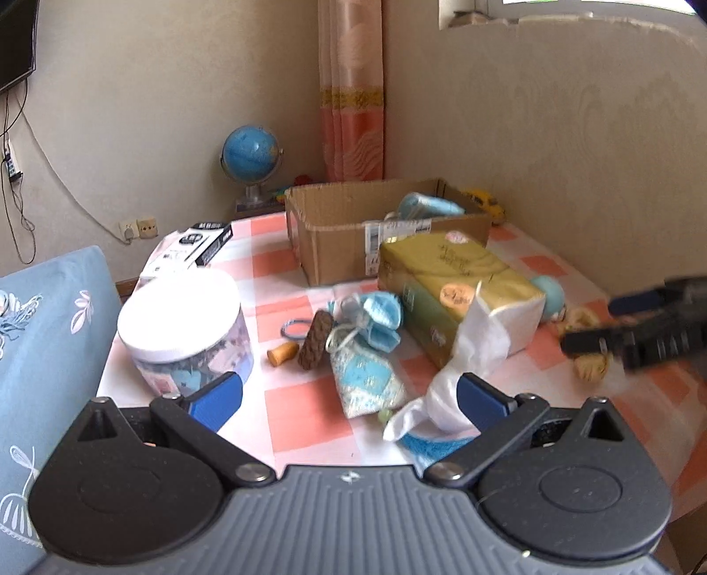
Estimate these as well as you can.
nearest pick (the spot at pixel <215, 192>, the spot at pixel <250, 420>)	the spot at pixel <250, 420>
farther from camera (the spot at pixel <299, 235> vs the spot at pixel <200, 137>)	the spot at pixel <200, 137>
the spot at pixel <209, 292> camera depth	9.0 inches
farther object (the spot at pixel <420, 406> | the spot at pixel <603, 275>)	the spot at pixel <603, 275>
